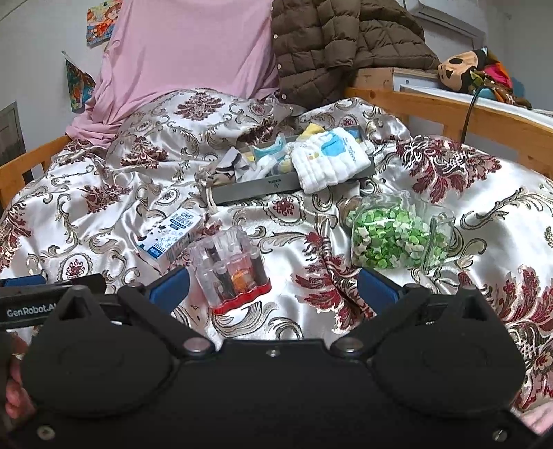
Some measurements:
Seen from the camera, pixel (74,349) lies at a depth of 5 centimeters.
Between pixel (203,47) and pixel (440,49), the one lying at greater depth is pixel (440,49).
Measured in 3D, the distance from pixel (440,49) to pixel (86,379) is 208 centimeters.
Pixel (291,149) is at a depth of 49 centimeters.
